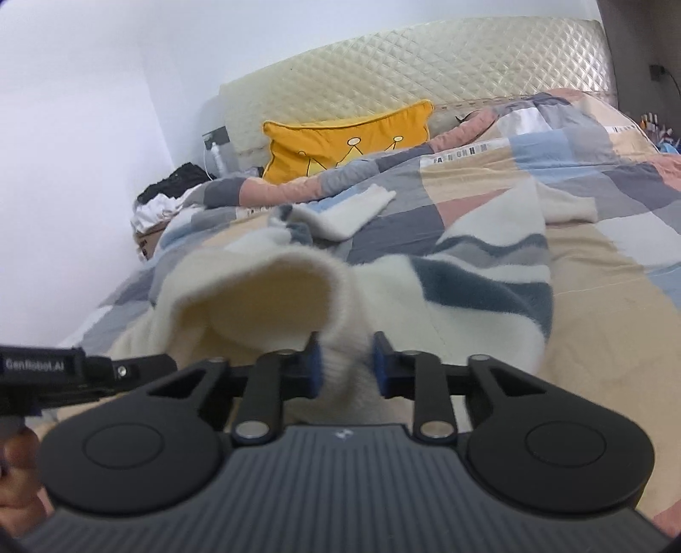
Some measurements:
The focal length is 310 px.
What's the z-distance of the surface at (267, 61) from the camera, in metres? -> 1.188 metres
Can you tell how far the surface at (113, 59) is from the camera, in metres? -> 1.010 metres
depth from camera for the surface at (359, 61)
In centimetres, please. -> 105.4 centimetres
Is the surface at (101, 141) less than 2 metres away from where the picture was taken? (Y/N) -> Y
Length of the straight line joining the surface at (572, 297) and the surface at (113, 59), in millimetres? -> 1917 millimetres
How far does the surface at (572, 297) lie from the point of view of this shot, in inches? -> 10.6 inches
